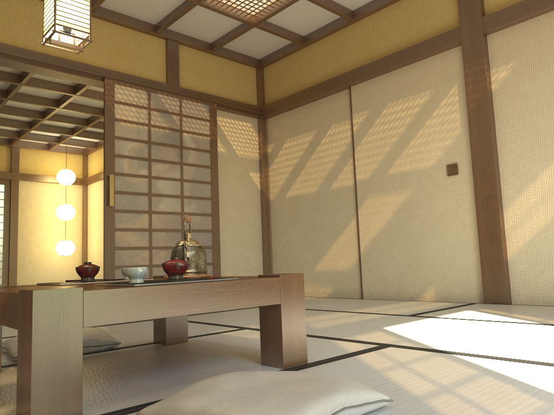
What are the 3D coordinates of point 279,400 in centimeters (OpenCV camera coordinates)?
(1, 45, 111)

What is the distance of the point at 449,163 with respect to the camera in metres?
4.23

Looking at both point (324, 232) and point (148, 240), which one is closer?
point (148, 240)

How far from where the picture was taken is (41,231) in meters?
9.77

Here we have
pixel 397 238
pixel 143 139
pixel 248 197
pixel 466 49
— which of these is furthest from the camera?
pixel 248 197

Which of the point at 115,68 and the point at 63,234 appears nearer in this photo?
the point at 115,68

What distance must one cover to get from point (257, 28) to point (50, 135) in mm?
5844

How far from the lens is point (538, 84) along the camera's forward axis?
146 inches

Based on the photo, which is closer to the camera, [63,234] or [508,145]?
[508,145]

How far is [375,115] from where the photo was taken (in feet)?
15.9

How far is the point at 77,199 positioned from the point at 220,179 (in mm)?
5959

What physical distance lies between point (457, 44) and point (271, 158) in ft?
8.55

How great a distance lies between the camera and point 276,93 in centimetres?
598

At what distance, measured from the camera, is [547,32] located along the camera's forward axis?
145 inches

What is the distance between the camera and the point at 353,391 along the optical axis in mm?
1193

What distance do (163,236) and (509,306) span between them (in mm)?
3224

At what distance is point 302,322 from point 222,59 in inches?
182

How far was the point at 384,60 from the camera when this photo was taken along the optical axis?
4.71 meters

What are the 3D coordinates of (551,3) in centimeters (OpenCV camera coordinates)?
(206, -154, 361)

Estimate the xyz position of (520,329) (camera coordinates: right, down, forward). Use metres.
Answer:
(1.26, 0.63, 2.49)

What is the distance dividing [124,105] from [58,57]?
715 millimetres

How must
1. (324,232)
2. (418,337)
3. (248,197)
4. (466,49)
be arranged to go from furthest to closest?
(248,197), (324,232), (466,49), (418,337)

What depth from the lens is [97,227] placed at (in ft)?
32.6
